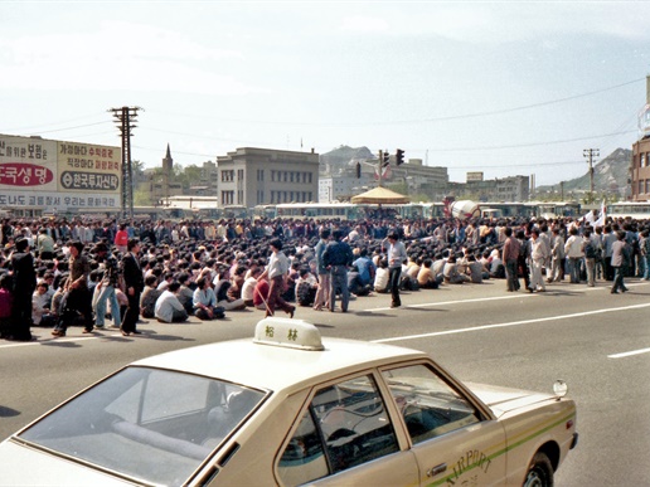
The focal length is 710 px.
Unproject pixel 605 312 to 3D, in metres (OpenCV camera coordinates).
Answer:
(6.23, 1.54, 15.77)

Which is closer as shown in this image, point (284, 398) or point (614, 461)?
point (284, 398)

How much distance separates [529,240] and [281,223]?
29.4m

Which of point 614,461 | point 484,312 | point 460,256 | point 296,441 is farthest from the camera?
point 460,256

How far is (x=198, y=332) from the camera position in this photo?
43.2 feet

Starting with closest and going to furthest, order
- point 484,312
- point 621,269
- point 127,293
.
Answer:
point 127,293 < point 484,312 < point 621,269

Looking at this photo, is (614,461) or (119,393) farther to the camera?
(614,461)

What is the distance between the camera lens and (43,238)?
2331cm

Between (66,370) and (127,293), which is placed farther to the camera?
(127,293)

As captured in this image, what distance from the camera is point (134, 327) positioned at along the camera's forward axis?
42.3 ft

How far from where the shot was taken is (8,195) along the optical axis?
54664mm

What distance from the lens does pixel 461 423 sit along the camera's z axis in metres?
4.18

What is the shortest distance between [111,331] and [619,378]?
8805 mm

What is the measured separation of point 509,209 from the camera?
77572mm

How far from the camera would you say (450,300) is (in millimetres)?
18120

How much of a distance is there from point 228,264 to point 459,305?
6.31 m

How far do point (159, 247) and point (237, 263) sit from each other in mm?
8199

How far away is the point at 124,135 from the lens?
4976 cm

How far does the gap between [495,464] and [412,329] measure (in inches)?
373

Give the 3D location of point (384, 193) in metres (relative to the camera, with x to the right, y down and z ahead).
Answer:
(3.36, -2.83, 39.70)

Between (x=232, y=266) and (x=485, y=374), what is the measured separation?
9745mm

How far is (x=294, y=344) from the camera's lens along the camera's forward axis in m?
3.94

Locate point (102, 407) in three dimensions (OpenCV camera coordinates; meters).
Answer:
(-1.12, 0.83, 3.56)
